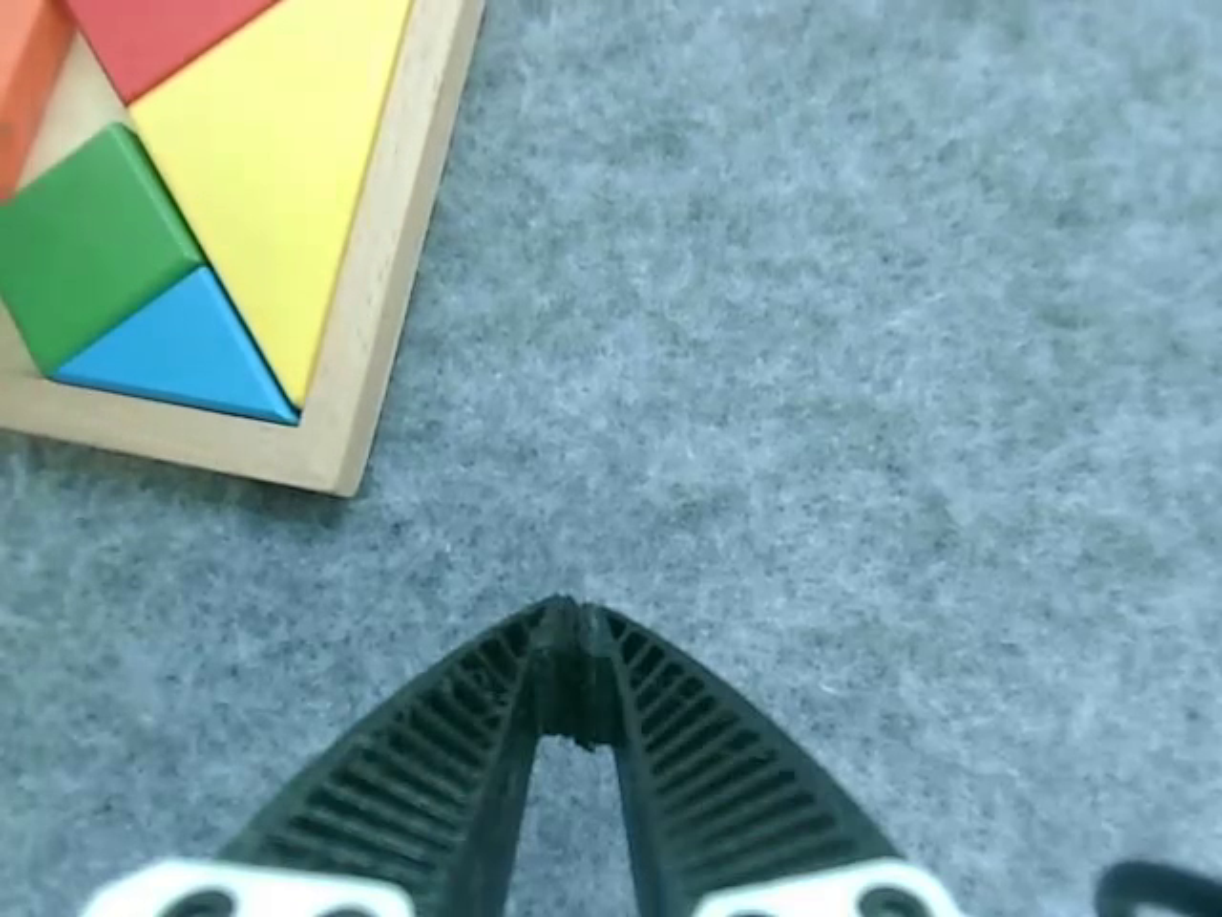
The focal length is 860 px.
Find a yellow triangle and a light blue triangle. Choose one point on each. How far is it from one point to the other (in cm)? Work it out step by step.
Yellow triangle: pixel (260, 132), depth ≈ 15.3 cm
Light blue triangle: pixel (184, 352), depth ≈ 14.8 cm
Difference across the image ≈ 4.1 cm
Depth difference = 15.3 − 14.8 = 0.5 cm
Straight-line distance = √(difference across the image² + depth difference²) = √(4.1² + 0.5²) = 4.1 cm
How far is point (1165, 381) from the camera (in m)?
0.134
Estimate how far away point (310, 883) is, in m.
0.073
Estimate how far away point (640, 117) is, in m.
0.154
